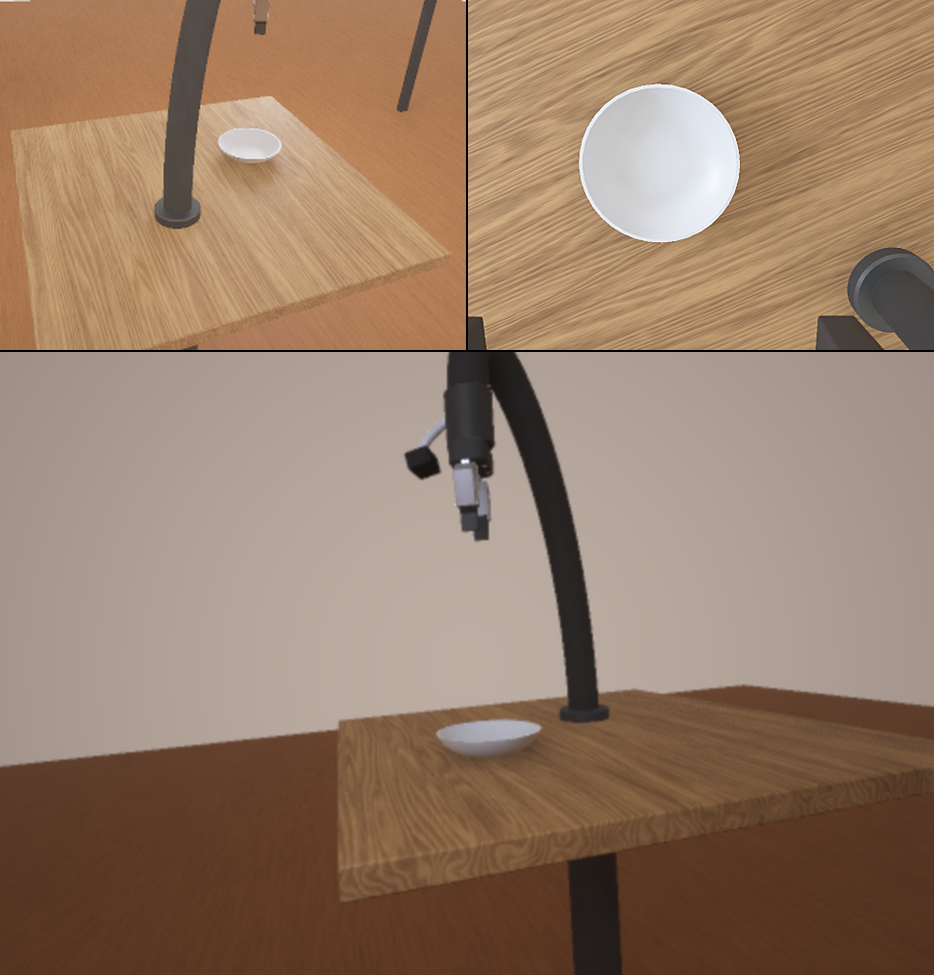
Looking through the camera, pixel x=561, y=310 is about 43.1cm away.
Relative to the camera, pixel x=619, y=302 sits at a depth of 43.4cm.
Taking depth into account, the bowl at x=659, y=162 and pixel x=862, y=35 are 23.0cm apart.
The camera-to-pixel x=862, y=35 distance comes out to 39.3cm.
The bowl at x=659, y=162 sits 40.2cm from the camera.
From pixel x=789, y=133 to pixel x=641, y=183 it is 15.7cm.
